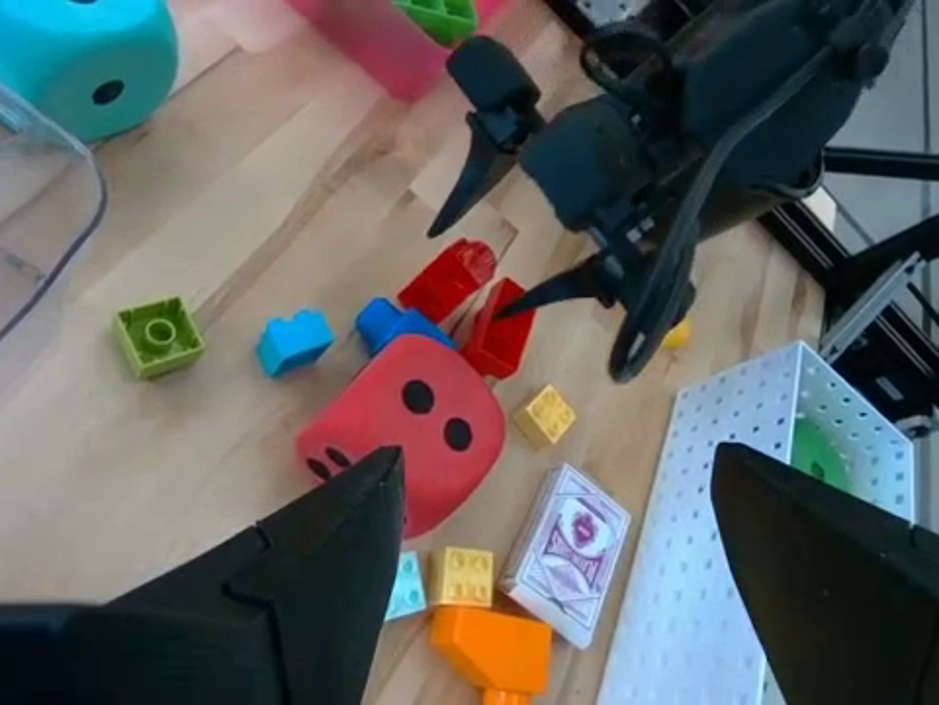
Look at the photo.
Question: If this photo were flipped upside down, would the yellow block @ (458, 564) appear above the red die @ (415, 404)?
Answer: yes

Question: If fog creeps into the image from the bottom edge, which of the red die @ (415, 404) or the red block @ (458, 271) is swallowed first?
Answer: the red die

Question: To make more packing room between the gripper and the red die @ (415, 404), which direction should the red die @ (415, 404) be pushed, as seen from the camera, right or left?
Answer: left

